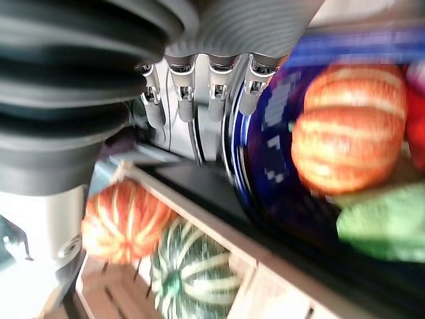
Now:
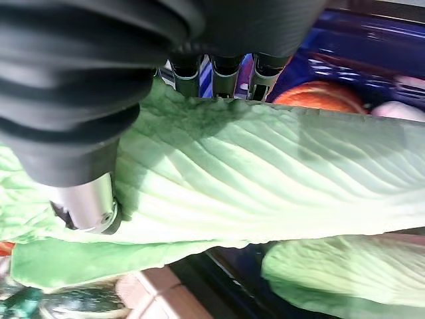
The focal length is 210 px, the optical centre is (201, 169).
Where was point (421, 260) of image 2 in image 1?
out of view
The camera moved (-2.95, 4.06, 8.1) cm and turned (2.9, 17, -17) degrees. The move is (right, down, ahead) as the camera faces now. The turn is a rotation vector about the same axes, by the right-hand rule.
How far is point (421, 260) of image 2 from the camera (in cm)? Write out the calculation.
Same point in image 1: out of view, so can't triangulate
Estimated depth ≈ 22.0 cm
